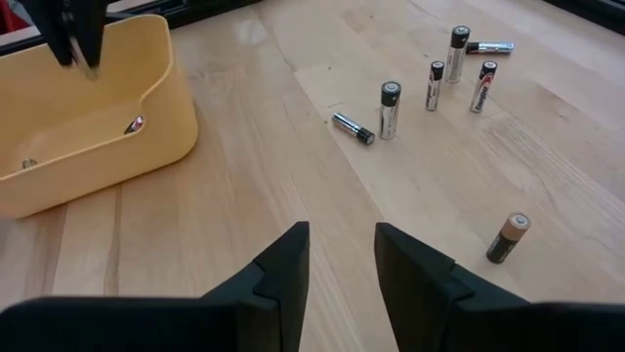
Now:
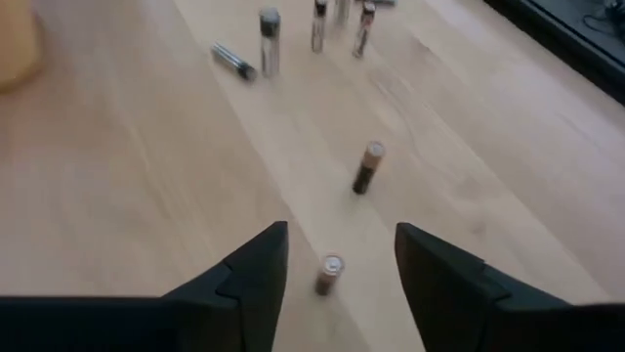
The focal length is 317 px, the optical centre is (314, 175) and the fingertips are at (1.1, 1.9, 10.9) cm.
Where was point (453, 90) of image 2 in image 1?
[598, 141]
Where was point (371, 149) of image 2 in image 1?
[513, 220]
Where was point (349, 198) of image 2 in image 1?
[485, 267]
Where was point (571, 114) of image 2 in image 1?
out of view
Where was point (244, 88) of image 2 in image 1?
[363, 150]
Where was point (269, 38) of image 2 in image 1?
[389, 106]
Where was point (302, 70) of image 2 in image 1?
[417, 129]
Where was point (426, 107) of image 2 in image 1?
[564, 162]
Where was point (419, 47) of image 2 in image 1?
[548, 97]
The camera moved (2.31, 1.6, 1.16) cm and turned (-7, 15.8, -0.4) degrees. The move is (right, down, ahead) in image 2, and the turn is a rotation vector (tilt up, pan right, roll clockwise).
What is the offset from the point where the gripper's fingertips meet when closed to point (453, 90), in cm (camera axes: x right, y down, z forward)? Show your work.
Match in image 1: (598, 141)
Lens distortion: small
With the camera's turn undone = (598, 141) rotated by (7, -15.8, 0.4) degrees = (473, 112)
Parallax in y = 112 - 90 = 22 px
Pixels from centre = 112 - 175 = -63 px
Depth = (focal length · move down - pixels from centre · move ahead) / parallax = (317 · 1.6 - (-63) · 1.16) / 22 = (507.2 - (-73.08)) / 22 = 580.28 / 22 = 26.4 cm
Right of the camera ≈ 11.7 cm
Down from the camera ≈ -7.2 cm
Offset = (right, down, depth) - fingertips = (11.7, -7.2, 26.4) - (1.1, 1.9, 10.9) = (10.6, -9.1, 15.5) cm
Between the fingers? no
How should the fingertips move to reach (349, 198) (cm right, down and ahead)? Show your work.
Match in image 1: (485, 267)
Lens distortion: small
With the camera's turn undone = (485, 267) rotated by (7, -15.8, 0.4) degrees = (381, 220)
Parallax in x = 381 - 349 = 32 px
Pixels from centre = 381 - 314 = 67 px
Depth = (focal length · move right - pixels from centre · move ahead) / parallax = (317 · 2.31 - 67 · 1.16) / 32 = (732.27 - 77.72) / 32 = 654.55 / 32 = 20.5 cm
Right of the camera = (x - centre x) · depth / focal length = (349 - 314) · 20.5 / 317 = 2.3 cm
Down from the camera = (y - centre y) · depth / focal length = (198 - 175) · 20.5 / 317 = 1.5 cm
Offset = (right, down, depth) - fingertips = (2.3, 1.5, 20.5) - (1.1, 1.9, 10.9) = (1.2, -0.4, 9.6) cm
Between the fingers? no
